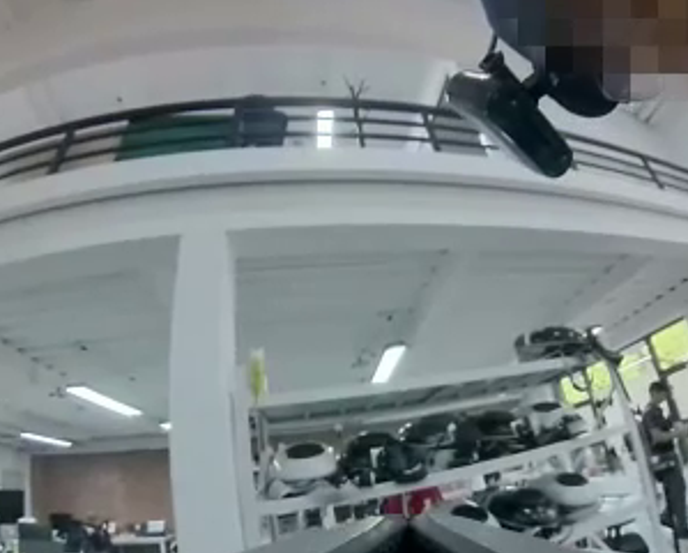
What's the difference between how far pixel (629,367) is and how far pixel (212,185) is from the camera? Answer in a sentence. From the viewpoint, pixel (629,367) is farther than pixel (212,185) by approximately 9 ft.
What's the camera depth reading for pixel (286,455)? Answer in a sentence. From where the picture was taken, pixel (286,455) is about 5 ft away.
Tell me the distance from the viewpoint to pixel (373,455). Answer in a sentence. Pixel (373,455) sits 4 ft from the camera.
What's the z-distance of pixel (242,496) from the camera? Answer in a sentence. From the lens, pixel (242,496) is about 4 ft away.
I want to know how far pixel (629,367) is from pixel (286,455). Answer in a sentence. Measured point to point, pixel (629,367) and pixel (286,455) are 20 ft apart.
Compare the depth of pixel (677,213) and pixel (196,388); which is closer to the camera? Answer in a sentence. Between pixel (677,213) and pixel (196,388), the one that comes first in depth is pixel (196,388).
